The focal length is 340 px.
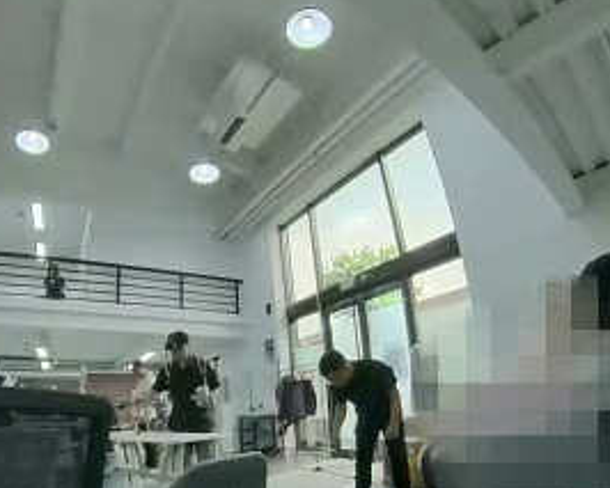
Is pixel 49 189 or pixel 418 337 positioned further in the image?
pixel 49 189

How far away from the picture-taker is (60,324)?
3899 millimetres

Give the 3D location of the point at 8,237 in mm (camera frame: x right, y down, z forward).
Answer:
(-4260, -373, 4024)

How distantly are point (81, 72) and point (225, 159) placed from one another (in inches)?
95.54

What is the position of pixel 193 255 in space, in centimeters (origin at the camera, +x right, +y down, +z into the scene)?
(-191.2, 14.9, 586.6)

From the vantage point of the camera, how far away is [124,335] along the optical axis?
4578 mm

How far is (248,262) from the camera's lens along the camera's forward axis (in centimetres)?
627.0

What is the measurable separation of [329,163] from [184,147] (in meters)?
2.19

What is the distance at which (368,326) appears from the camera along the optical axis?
469.7 cm

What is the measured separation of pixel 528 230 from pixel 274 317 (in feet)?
12.13

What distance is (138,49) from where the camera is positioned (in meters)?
3.85

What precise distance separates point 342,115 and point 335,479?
4.41 metres

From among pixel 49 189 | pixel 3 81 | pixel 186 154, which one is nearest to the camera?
pixel 3 81

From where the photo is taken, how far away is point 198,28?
3.84 m

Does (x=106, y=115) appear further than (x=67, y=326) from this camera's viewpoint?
Yes

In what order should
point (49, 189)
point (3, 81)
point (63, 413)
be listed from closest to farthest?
point (63, 413), point (3, 81), point (49, 189)

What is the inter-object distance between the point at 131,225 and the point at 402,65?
4.42m

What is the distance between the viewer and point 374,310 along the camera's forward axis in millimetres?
4686

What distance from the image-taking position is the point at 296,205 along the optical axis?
5955mm

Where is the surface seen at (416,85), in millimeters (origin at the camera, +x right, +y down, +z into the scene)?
(1382, -1969, 4366)

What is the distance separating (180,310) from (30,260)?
2437 millimetres

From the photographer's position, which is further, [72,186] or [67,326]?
[72,186]

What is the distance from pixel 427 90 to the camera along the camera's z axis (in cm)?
445.7
